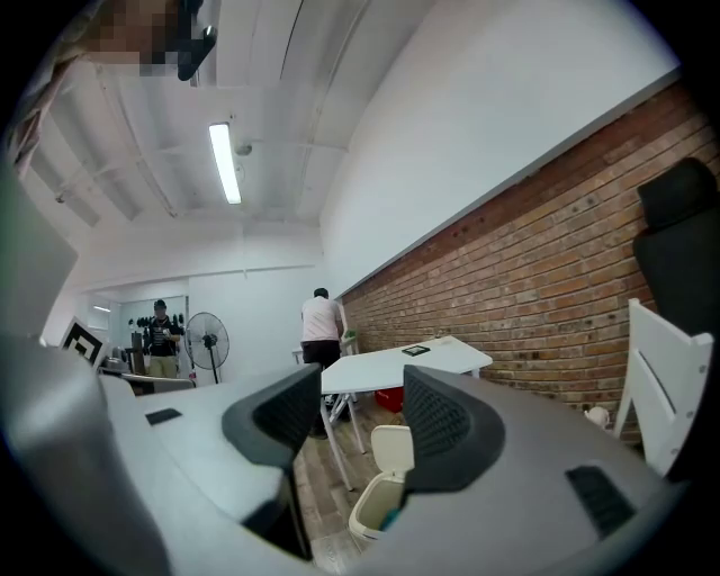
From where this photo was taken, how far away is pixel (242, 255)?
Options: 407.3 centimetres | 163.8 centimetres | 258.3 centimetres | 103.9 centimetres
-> 258.3 centimetres
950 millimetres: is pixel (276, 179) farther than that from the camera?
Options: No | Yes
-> Yes
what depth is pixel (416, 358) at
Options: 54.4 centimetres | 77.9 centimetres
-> 77.9 centimetres
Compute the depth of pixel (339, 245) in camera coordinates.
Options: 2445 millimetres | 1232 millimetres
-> 2445 millimetres
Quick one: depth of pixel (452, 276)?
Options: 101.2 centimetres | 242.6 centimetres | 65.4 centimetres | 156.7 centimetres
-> 101.2 centimetres
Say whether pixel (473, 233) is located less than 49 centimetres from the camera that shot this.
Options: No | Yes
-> No
